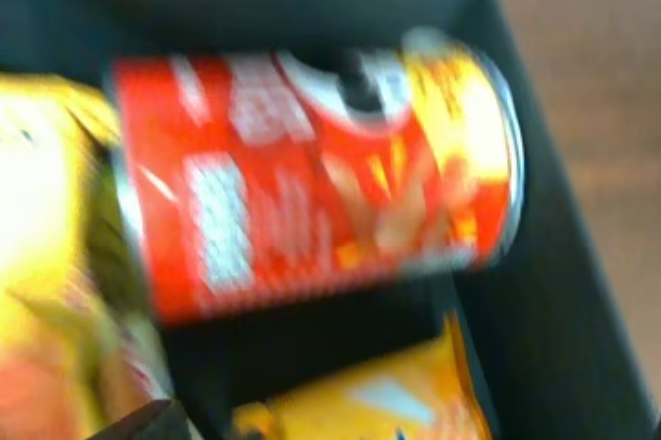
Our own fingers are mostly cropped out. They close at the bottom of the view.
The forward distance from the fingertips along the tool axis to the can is 6.3 centimeters.
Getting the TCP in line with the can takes 2.2 centimeters left and 2.1 centimeters up.
